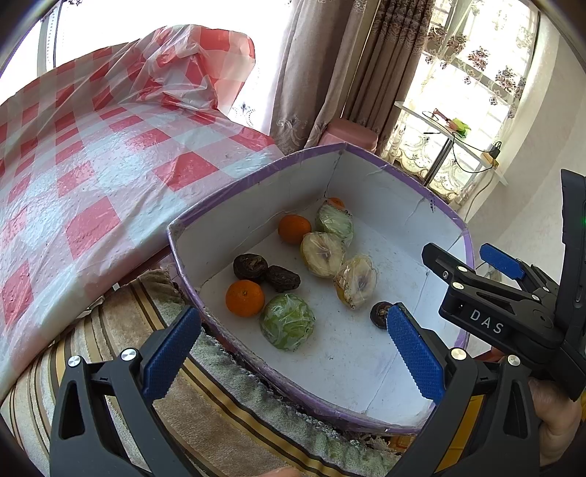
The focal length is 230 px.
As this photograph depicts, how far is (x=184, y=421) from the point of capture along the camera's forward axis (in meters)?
0.080

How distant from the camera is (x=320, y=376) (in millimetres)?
210

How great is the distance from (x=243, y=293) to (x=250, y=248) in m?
0.088

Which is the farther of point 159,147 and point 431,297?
point 431,297

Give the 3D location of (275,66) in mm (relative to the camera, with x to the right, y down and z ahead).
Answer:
(-87, -822, 811)

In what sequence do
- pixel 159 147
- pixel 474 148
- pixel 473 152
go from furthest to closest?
pixel 474 148, pixel 473 152, pixel 159 147

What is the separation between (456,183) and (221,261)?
1848mm

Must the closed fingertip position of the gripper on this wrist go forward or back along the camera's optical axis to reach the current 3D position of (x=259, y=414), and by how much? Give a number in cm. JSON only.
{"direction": "back", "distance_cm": 2.7}

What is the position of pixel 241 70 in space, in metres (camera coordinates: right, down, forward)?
(-0.098, -0.322, 0.322)

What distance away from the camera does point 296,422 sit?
10.8 centimetres

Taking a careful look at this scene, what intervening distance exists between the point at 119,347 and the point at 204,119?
1.072ft

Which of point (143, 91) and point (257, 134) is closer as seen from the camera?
point (257, 134)

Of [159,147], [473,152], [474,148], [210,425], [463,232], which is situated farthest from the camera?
[474,148]

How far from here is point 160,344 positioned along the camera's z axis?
6.9cm

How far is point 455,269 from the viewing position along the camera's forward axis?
4.49 inches

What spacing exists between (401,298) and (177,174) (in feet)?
1.077

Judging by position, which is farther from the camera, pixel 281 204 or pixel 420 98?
pixel 420 98

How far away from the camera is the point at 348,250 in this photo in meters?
0.337

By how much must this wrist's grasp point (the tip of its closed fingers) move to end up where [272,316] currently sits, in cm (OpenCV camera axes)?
(-2.2, 3.8, 8.7)

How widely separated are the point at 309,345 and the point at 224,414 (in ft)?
0.496

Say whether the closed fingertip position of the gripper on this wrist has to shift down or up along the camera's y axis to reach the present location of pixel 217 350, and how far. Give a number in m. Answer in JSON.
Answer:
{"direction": "down", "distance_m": 0.033}

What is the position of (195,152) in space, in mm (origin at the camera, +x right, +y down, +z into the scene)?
(-115, -106, 231)

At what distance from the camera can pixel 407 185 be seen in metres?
0.315

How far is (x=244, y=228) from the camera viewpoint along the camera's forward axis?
10.26 inches

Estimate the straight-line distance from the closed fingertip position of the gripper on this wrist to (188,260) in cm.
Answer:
12.3

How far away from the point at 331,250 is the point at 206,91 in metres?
0.308

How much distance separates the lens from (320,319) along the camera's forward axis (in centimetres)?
25.5
